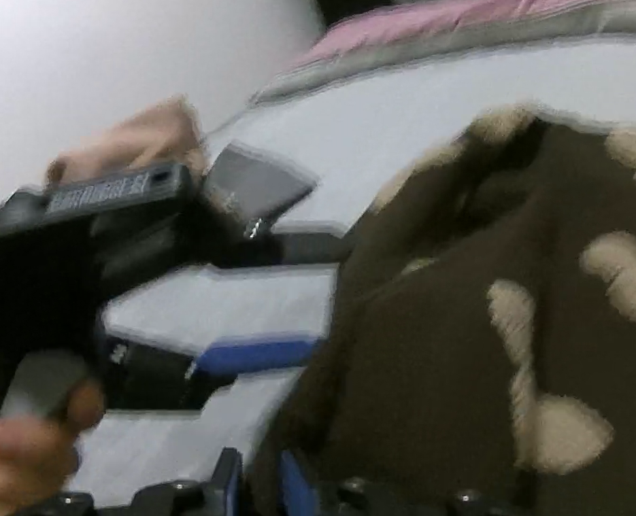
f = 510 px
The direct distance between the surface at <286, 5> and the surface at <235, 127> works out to 1.4 m.
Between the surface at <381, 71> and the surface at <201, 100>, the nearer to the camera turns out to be the surface at <381, 71>.
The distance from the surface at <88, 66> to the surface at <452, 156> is 1.7 m.
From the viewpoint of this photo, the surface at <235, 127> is 1.3 m away.
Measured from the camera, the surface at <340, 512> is 0.1 m away.
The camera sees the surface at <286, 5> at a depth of 2.3 m.
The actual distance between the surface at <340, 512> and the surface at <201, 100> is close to 2.1 m.
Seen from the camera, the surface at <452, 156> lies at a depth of 0.4 m.
